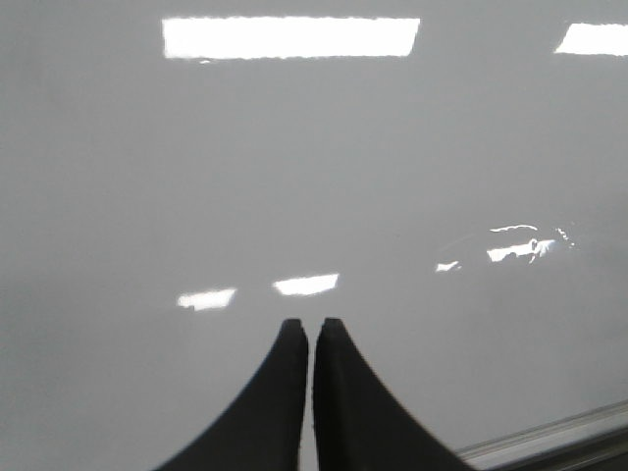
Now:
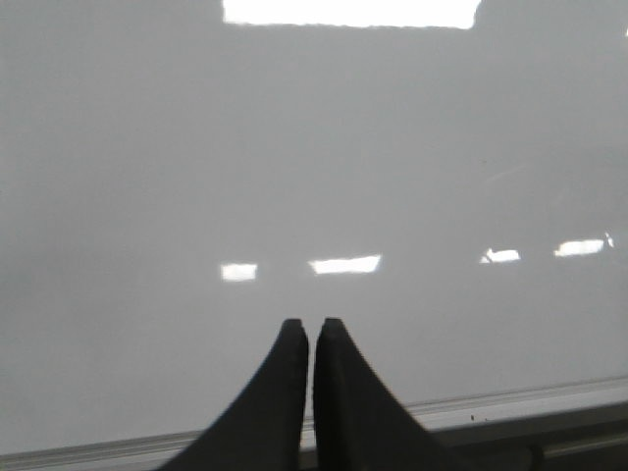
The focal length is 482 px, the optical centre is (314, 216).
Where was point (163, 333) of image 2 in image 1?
[82, 447]
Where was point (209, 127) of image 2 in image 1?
[121, 229]
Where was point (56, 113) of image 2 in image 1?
out of view
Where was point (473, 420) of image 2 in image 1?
out of view
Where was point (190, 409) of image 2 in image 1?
out of view
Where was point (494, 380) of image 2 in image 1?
hidden
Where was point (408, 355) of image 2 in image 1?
hidden
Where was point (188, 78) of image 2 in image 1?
[97, 183]
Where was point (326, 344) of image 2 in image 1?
on the gripper
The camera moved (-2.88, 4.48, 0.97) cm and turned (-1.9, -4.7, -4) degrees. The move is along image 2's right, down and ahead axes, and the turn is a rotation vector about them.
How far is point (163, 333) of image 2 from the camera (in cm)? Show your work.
Same point in image 1: (82, 447)
Lens distortion: small
With the camera's turn undone = (82, 447) rotated by (1.9, 4.7, 4) degrees = (118, 405)
Parallax in y = 405 - 333 = 72 px
Pixels from centre = 405 - 216 = 189 px
Depth = (focal length × move down - pixels from centre × move ahead) / parallax = (482 × 4.48 - 189 × 0.97) / 72 = (2159.36 - 183.33) / 72 = 1976.03 / 72 = 27.4 cm
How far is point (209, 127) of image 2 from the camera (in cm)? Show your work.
Same point in image 1: (121, 229)
Lens distortion: small
With the camera's turn undone = (121, 229) rotated by (1.9, 4.7, 4) degrees = (166, 201)
Parallax in y = 201 - 127 = 74 px
Pixels from centre = 201 - 216 = -15 px
Depth = (focal length × move down - pixels from centre × move ahead) / parallax = (482 × 4.48 - (-15) × 0.97) / 74 = (2159.36 - (-14.55)) / 74 = 2173.91 / 74 = 29.4 cm
